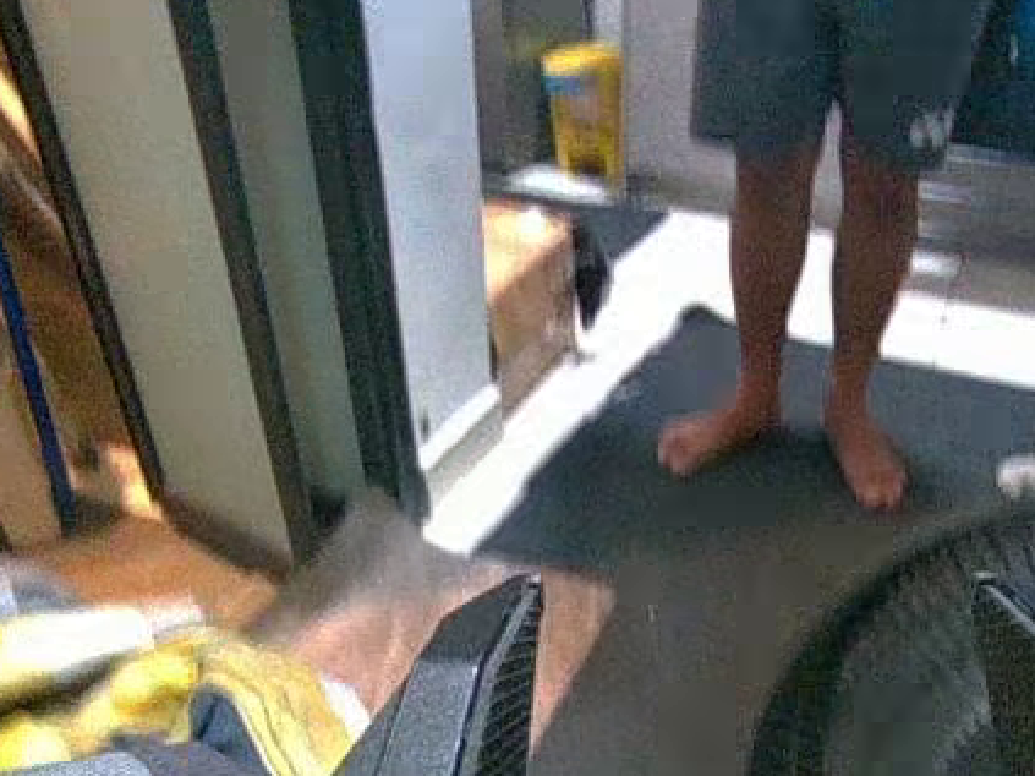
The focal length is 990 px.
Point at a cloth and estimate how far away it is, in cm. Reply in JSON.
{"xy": [850, 3], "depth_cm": 100.4}
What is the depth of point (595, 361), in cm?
145.7
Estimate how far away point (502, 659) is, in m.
0.089
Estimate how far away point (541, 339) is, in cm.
136.6
